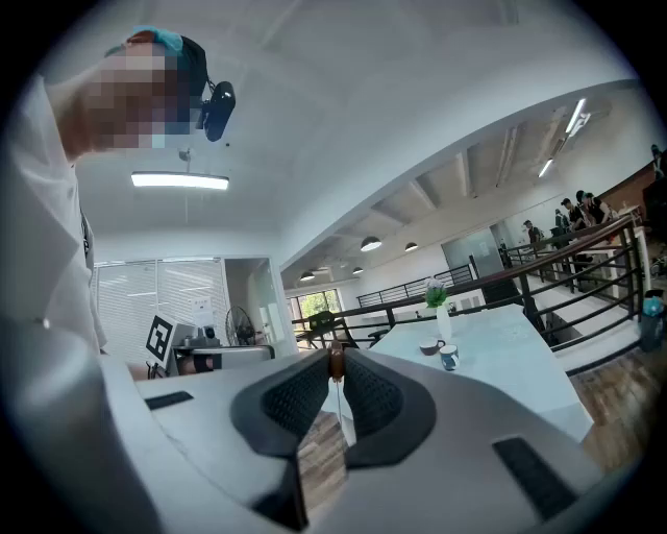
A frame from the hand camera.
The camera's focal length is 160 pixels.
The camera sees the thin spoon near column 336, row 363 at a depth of 0.3 feet.
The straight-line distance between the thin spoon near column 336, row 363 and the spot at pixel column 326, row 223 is 7.1 feet.
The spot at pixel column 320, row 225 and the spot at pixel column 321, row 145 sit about 4.5 feet from each other.
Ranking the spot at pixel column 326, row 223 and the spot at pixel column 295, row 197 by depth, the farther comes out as the spot at pixel column 295, row 197.
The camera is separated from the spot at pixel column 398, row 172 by 4.5 feet.
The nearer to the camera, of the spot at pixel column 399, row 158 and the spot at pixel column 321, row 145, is the spot at pixel column 399, row 158.
